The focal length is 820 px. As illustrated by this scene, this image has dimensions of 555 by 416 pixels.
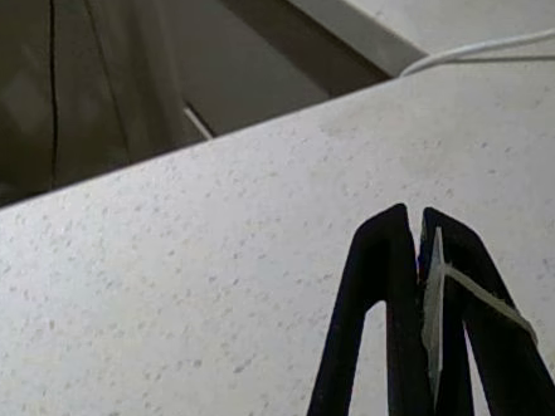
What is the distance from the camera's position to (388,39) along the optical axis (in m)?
0.62

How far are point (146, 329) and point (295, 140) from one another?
0.543ft

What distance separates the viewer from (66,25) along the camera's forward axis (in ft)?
5.57

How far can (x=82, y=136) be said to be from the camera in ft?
6.03

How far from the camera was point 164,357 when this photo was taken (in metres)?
0.36

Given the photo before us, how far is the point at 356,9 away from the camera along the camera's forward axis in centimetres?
65.4

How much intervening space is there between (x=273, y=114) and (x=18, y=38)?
889 millimetres

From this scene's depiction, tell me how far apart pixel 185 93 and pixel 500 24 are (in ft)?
2.64

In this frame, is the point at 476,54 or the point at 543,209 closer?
the point at 543,209

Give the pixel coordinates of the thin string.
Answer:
(498, 307)

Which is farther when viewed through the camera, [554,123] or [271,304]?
[554,123]

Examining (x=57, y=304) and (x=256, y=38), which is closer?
(x=57, y=304)

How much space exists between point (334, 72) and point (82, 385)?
467 millimetres

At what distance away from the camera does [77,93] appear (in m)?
1.78

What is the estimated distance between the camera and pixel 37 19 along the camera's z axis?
1.67 meters

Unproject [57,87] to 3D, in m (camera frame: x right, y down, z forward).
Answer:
(-0.446, -0.243, 1.757)

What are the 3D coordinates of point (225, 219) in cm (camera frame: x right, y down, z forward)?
(-2.6, 0.7, 43.7)

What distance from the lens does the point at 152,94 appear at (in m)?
1.61
